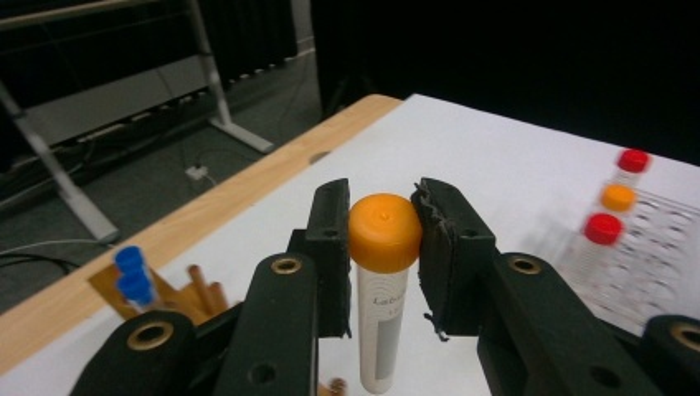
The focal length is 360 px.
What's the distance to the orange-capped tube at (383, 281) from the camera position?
Approx. 3.7 inches
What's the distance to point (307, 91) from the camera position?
Approx. 87.2 inches
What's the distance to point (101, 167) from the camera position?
Approx. 65.0 inches
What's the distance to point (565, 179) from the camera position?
Approx. 18.3 inches
